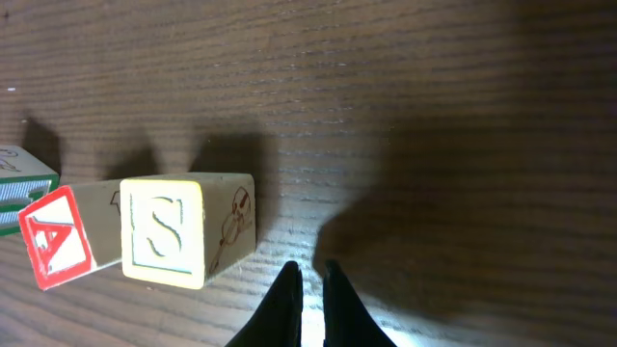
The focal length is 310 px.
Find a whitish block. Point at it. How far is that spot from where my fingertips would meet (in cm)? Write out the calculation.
Where the fingertips would meet: at (304, 287), depth ≈ 9.5 cm
Whitish block: at (69, 223), depth ≈ 10.1 cm
Forward = object depth - fingertip depth = 10.1 - 9.5 = 0.6 cm
Right of the fingertips ≈ -7.6 cm
Down from the fingertips ≈ -1.8 cm
Total distance = √(forward² + right² + down²) = √(0.6² + (-7.6)² + (-1.8)²) = 7.8 cm
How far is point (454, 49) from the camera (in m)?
0.090
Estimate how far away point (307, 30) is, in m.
0.103
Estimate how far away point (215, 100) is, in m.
0.115
